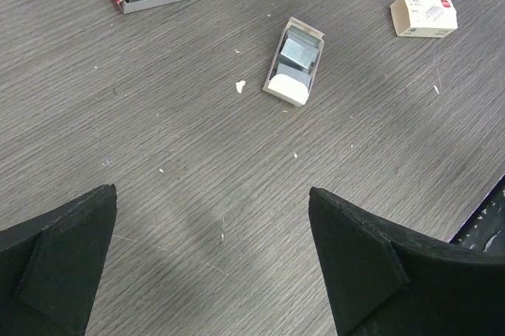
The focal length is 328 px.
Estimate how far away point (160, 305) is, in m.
0.186
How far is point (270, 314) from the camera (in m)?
0.202
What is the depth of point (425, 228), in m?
0.248
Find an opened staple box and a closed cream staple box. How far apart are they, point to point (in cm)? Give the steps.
Opened staple box: pixel (295, 61), depth ≈ 23.0 cm
Closed cream staple box: pixel (424, 16), depth ≈ 27.7 cm
Offset across the image ≈ 13.4 cm
Depth offset = 27.7 − 23.0 = 4.7 cm
Distance = √(offset across the image² + depth offset²) = √(13.4² + 4.7²) = 14.2 cm
